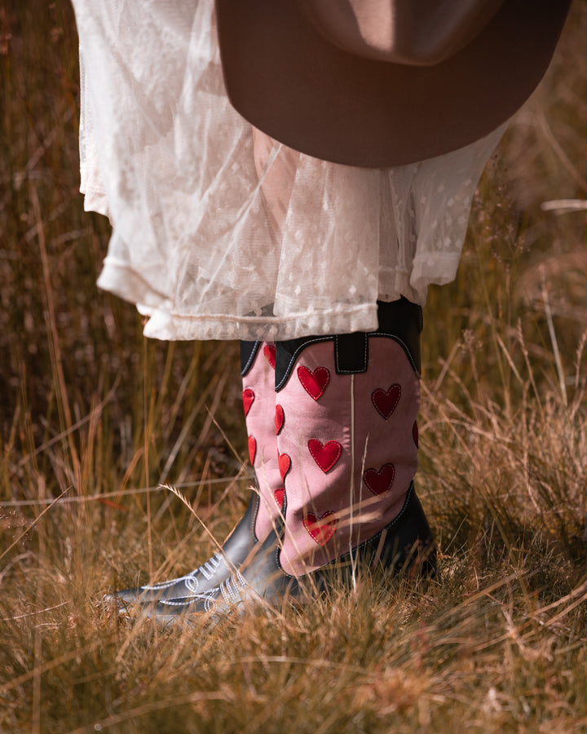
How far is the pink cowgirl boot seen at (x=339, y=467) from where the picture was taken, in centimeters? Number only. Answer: 113.3
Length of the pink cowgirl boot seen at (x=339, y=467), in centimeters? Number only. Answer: 32.5
